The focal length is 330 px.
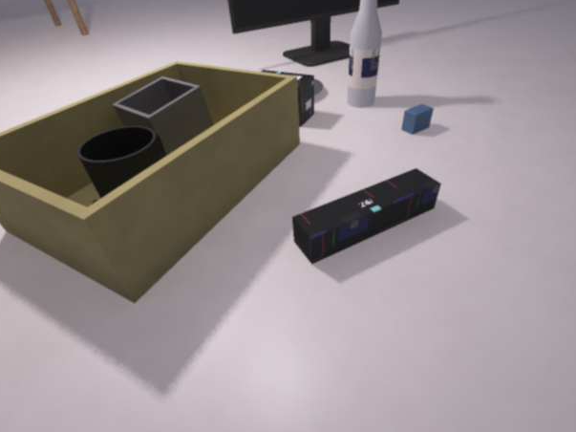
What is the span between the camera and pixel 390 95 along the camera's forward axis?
2.465 feet

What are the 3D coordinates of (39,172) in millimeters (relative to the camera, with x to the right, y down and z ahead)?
(-348, -61, 469)

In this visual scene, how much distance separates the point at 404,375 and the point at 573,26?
143.3 cm

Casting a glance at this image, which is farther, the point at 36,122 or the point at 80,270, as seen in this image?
the point at 36,122

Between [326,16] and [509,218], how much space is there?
0.811 m

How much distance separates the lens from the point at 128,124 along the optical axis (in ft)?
1.746

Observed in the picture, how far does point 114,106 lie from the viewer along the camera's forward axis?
0.519 m

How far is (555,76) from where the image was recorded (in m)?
0.777

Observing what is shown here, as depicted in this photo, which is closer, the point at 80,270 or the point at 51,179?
the point at 80,270

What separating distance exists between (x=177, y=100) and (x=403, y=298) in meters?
0.415

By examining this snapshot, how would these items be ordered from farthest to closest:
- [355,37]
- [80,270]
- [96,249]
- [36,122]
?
1. [355,37]
2. [36,122]
3. [80,270]
4. [96,249]

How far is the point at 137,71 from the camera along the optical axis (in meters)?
1.005

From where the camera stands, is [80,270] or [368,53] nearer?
[80,270]

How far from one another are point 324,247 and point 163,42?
49.04 inches

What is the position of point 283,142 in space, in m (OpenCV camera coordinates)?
(-0.007, -0.120, 0.546)

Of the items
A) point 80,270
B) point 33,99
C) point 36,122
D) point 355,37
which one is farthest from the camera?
point 33,99

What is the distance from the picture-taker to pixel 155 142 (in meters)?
0.414

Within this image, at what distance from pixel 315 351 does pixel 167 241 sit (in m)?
0.200

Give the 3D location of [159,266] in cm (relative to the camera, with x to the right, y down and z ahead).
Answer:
(-14.4, 5.6, 37.5)

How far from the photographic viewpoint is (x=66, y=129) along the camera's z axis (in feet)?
1.586

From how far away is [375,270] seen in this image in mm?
372

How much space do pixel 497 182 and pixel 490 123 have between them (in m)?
0.199

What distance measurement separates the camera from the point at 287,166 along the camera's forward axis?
548mm
